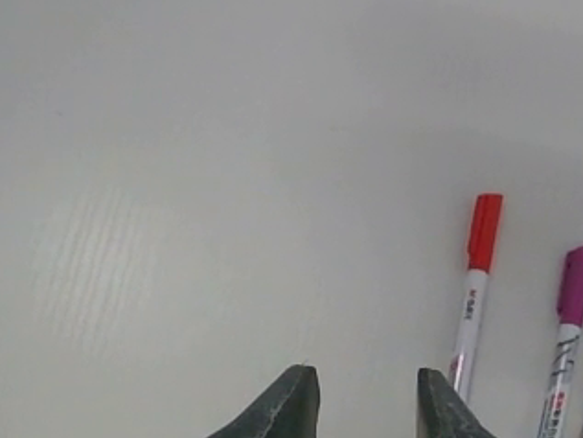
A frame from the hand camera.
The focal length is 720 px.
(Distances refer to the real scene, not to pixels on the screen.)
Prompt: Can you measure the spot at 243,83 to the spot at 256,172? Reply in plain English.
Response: Straight-line distance, the spot at 243,83 to the spot at 256,172: 1.9 inches.

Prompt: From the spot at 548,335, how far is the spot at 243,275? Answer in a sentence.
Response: The estimated distance from the spot at 243,275 to the spot at 548,335 is 6.0 inches.

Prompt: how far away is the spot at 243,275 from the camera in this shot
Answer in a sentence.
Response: Looking through the camera, the spot at 243,275 is about 13.6 inches away.

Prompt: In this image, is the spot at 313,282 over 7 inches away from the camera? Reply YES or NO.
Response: YES

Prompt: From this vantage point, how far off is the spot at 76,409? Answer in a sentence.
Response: The distance from the camera to the spot at 76,409 is 12.8 inches.

